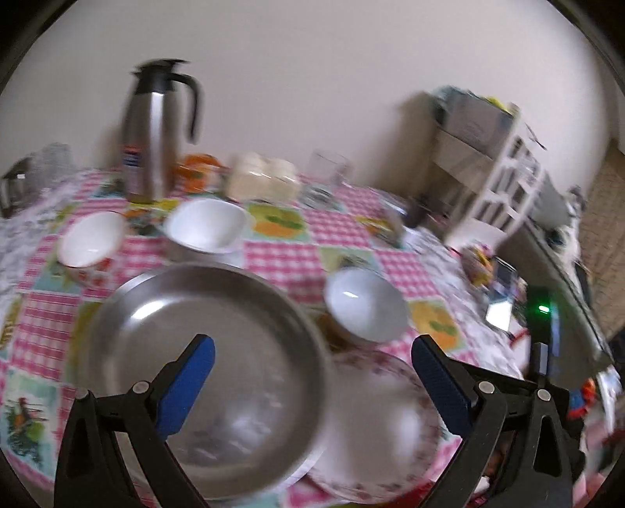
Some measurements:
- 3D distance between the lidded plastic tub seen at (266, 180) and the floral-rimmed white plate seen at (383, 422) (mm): 432
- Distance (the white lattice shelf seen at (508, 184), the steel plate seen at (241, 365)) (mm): 803
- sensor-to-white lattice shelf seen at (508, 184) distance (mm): 507
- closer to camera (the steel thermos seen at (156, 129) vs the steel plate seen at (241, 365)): steel plate
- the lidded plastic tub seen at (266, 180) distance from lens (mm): 427
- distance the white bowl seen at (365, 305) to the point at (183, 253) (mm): 252
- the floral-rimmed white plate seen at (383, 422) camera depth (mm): 224
